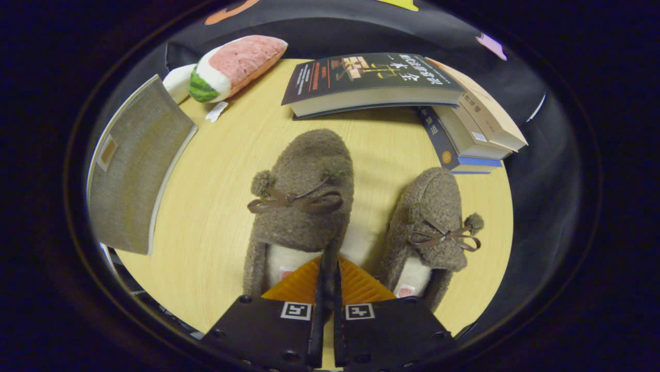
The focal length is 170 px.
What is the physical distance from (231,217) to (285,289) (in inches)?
5.24

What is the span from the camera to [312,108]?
20.3cm

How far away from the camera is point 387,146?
0.229m

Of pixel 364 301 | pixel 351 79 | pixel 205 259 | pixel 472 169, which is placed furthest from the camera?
pixel 472 169

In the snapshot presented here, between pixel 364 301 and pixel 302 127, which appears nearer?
pixel 364 301

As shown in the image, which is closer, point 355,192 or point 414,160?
point 355,192

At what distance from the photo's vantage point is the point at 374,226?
18.3 cm

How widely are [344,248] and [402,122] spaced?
0.252 m

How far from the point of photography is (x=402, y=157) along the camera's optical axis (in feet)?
0.735

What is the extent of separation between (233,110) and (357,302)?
361 millimetres

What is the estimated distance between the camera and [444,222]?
0.377 feet

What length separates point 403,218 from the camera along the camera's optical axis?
0.461 feet

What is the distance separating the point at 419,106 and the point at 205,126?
420 mm

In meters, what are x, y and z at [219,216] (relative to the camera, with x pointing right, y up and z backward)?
(-0.145, -0.039, -0.169)

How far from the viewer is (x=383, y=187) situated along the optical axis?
0.203 meters

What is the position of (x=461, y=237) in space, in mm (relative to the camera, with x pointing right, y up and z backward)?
(106, -46, -103)

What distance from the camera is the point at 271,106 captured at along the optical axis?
0.245m

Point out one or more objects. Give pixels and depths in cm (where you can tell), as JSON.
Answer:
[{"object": "light wooden table", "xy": [216, 217], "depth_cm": 16.8}, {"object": "grey fabric storage box", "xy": [134, 165]}, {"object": "plush watermelon slice", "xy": [234, 67]}]
